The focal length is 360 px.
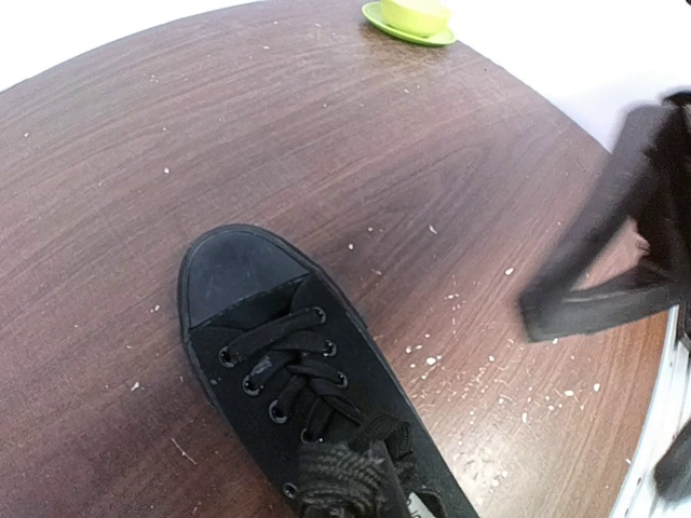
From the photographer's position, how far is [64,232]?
0.198 meters

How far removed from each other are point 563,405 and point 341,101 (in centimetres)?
32.5

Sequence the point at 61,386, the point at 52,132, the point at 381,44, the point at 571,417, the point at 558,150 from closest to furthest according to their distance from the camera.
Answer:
1. the point at 61,386
2. the point at 571,417
3. the point at 52,132
4. the point at 558,150
5. the point at 381,44

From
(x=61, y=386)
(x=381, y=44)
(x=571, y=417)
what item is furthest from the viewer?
(x=381, y=44)

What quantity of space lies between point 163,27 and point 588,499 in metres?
0.664

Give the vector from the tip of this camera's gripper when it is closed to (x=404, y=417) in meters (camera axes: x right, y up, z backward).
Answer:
(0.022, -0.015, -0.065)

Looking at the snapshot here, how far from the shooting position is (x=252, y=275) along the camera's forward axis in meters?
0.165

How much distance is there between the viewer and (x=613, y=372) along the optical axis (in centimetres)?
23.8

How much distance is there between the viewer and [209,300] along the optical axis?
15.6cm

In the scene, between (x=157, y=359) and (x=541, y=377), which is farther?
(x=541, y=377)

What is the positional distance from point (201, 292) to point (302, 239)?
0.308 feet

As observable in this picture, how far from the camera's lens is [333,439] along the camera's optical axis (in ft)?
0.434

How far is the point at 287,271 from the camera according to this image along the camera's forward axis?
0.175m

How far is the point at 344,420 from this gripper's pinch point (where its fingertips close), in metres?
0.043

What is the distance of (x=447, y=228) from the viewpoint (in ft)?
0.892

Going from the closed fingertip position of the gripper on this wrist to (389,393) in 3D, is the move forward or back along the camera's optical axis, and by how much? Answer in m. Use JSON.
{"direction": "forward", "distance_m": 0.071}

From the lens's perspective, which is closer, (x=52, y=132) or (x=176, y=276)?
(x=176, y=276)

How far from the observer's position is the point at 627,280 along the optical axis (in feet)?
0.304

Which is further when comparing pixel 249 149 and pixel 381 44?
pixel 381 44

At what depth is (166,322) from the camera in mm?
189

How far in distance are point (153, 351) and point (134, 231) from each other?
0.283 ft

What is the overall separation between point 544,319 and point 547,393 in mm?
173

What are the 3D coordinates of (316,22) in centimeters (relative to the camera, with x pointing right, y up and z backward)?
(-5.4, 35.1, -43.2)

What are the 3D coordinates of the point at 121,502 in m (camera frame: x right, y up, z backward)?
(-0.119, -0.118, -0.133)

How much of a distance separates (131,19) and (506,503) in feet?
2.083

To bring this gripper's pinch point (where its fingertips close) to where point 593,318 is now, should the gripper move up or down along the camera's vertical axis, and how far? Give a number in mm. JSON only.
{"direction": "up", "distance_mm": 39}

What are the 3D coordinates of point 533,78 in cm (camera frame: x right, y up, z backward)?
(29.6, 31.7, -49.5)
